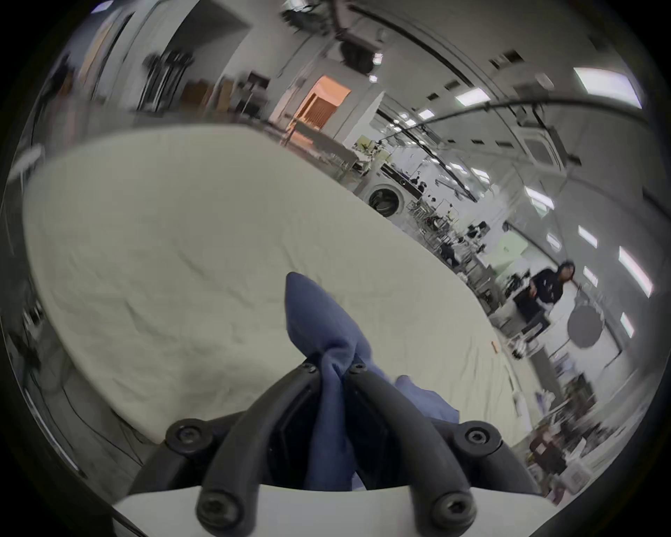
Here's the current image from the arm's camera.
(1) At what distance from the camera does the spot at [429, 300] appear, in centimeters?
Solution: about 63.1 cm
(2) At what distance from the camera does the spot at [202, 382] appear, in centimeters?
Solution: about 15.5 cm
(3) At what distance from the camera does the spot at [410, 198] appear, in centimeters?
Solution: about 205.4 cm
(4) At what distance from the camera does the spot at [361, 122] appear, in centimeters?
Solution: about 567.6 cm
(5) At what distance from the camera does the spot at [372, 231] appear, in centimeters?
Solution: about 77.0 cm
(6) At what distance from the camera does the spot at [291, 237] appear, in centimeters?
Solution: about 42.1 cm
